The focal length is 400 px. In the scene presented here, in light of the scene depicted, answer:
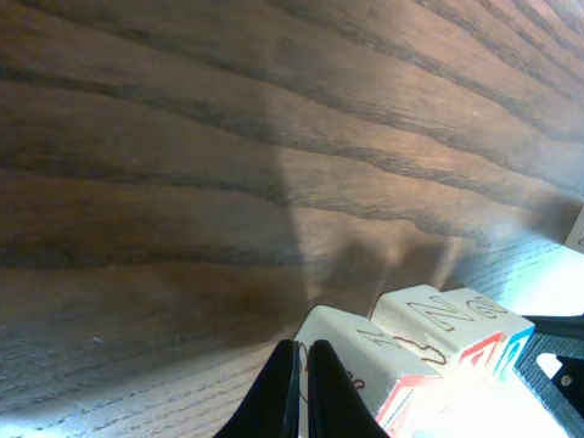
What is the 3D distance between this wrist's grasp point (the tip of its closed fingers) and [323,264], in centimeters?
2.4

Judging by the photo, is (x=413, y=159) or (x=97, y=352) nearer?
(x=97, y=352)

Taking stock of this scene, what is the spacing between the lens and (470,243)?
15.8 cm

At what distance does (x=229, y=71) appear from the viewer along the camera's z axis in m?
0.065

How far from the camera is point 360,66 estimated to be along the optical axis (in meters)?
0.083

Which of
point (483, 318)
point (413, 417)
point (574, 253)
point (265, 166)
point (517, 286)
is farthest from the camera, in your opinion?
point (574, 253)

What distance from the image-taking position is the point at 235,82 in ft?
0.219

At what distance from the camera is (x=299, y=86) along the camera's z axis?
0.247 feet

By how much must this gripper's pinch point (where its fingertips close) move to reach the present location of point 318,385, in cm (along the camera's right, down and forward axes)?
(0.3, -0.4, -2.5)

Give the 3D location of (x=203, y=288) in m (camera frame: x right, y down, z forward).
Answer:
(-0.018, 0.014, 0.081)

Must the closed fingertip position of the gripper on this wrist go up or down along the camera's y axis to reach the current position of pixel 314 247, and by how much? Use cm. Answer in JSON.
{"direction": "up", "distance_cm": 2.7}

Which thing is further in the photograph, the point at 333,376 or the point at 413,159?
the point at 413,159

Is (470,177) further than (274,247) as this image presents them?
Yes

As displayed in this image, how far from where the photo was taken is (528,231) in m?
0.200

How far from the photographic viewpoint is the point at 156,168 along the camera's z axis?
64mm

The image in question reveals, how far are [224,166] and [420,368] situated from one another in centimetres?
6.8

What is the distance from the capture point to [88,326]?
0.068 meters

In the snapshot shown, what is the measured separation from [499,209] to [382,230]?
3.11 inches

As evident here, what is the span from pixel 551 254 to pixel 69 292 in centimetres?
27.7

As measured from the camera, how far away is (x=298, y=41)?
0.071 m

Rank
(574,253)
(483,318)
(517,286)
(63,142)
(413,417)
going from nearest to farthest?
1. (63,142)
2. (413,417)
3. (483,318)
4. (517,286)
5. (574,253)

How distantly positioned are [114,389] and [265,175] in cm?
5.1

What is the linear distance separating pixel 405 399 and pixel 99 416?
0.066m

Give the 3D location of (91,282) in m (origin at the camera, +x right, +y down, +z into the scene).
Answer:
(-0.033, 0.010, 0.065)

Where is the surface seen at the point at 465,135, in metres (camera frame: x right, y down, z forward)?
(0.054, -0.026, 0.122)

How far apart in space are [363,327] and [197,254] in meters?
0.053

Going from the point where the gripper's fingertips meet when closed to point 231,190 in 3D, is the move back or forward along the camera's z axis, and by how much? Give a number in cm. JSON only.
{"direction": "back", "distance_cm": 2.0}
